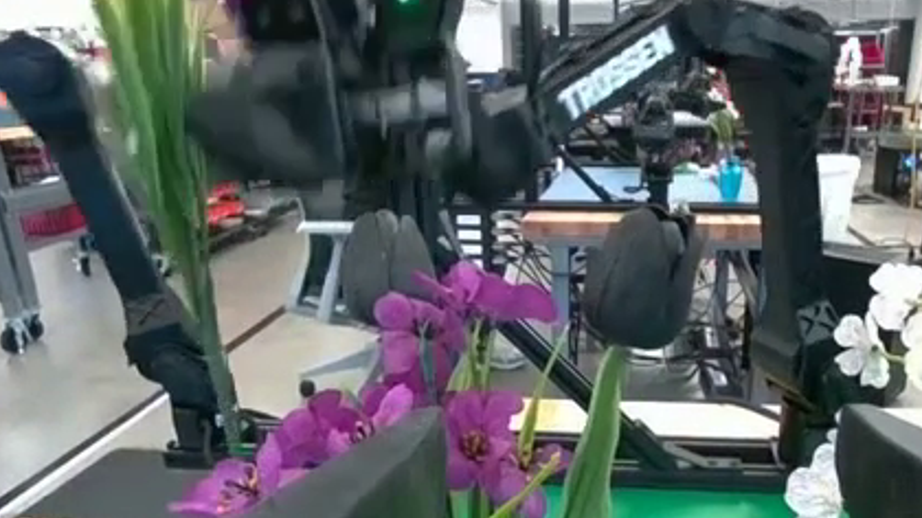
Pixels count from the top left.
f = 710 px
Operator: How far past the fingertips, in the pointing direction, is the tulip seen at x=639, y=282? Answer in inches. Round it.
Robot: Looks like 4 inches.
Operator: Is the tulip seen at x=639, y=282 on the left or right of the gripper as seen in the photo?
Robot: Right, I think.
